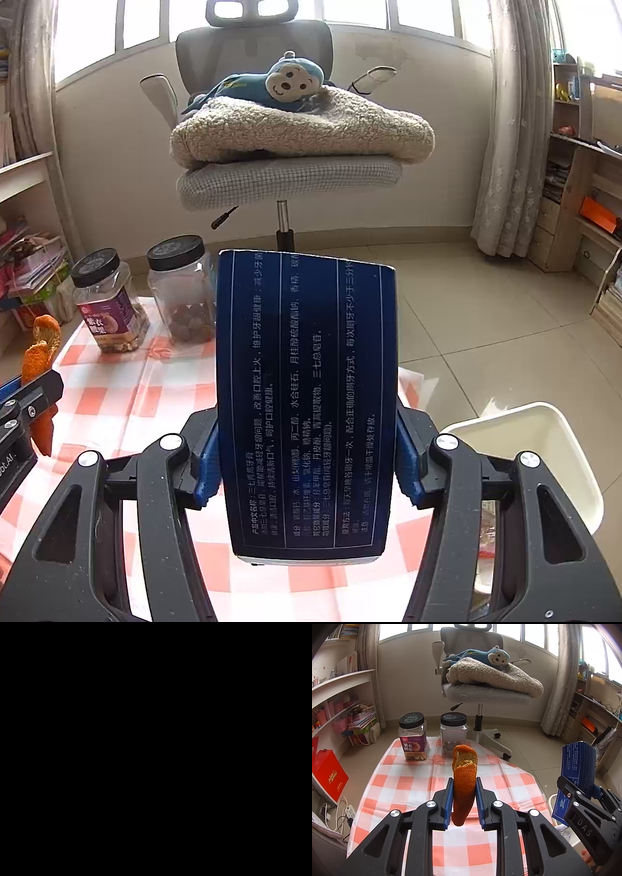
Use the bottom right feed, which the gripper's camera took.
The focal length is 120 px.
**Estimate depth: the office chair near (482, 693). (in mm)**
452 millimetres

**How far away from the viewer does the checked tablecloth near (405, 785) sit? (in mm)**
356 millimetres

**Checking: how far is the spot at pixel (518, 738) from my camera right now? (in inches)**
46.0 inches

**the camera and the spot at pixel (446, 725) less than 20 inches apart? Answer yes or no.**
yes

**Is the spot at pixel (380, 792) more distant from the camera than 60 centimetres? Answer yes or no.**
no

